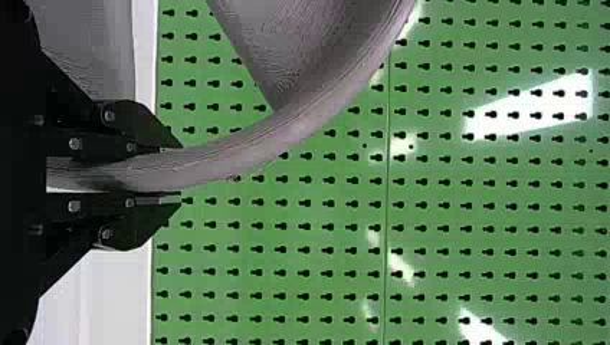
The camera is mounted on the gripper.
- Let me check the distance from the point at (522, 84) to the point at (301, 324). Answer in centimeters.
= 70.2
- Report the point-to-point distance between the point at (327, 235) and the point at (543, 319). Answer in centimeters.
= 50.5
- how far is the point at (383, 242) from the point at (440, 166) in real life
Answer in centimeters.
= 20.4
